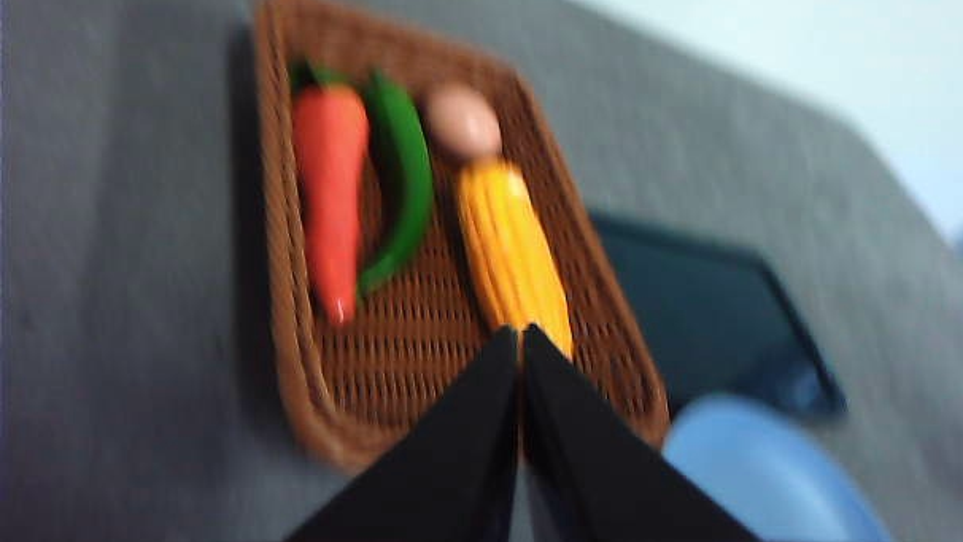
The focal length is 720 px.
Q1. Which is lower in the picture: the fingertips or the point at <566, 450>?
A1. The point at <566, 450>.

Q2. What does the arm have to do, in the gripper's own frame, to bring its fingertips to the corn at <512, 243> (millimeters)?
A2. 6 mm to the left / 106 mm down / 254 mm forward.

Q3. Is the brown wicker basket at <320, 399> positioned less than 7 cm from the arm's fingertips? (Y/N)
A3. N.

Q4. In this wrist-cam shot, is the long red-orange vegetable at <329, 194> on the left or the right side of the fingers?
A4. Left.

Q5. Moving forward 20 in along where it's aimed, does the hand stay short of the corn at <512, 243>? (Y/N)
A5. N.

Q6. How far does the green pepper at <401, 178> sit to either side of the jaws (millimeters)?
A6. 70 mm to the left.

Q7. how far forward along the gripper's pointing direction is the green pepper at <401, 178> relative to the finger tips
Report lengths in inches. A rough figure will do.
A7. 11 in.

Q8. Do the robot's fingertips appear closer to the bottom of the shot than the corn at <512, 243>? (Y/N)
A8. Y.

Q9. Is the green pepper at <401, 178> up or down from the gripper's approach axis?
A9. Down.

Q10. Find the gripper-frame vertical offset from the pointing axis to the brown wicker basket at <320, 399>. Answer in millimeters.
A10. 98 mm down.

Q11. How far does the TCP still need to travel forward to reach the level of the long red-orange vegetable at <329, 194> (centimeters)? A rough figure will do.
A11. 23 cm.

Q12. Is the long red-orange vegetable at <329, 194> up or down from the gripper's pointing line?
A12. Down.

